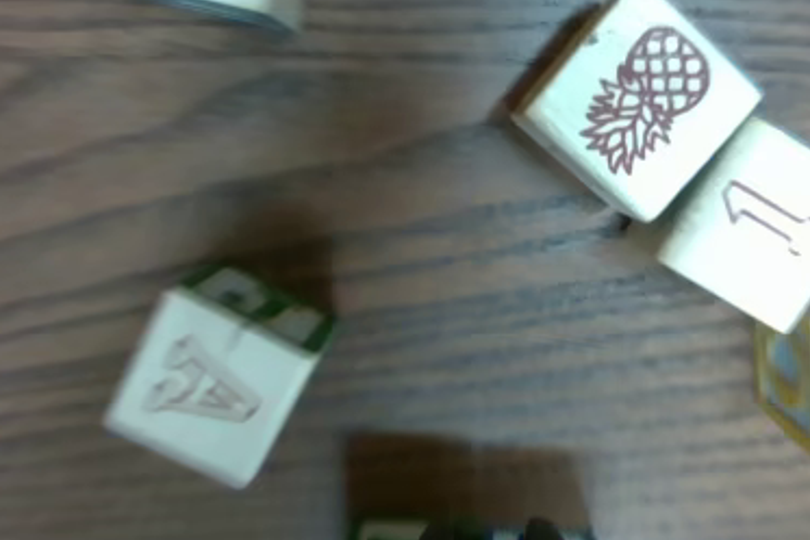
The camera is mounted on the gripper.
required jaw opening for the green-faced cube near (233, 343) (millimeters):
30
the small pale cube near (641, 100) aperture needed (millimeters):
31
